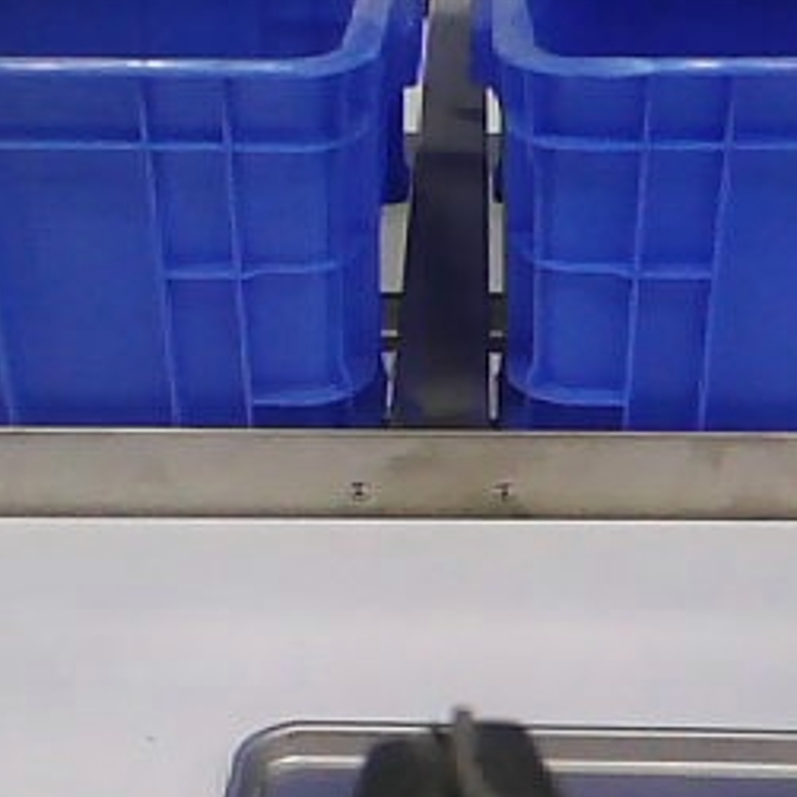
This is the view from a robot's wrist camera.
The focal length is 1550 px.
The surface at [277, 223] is 4.6 in above the table.
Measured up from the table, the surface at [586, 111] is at 6.2 in.
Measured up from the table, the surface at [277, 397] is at 2.0 in.
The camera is 10.4 in above the table.
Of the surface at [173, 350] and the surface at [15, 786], the surface at [173, 350] is higher.
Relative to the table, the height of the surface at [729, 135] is 5.9 in.
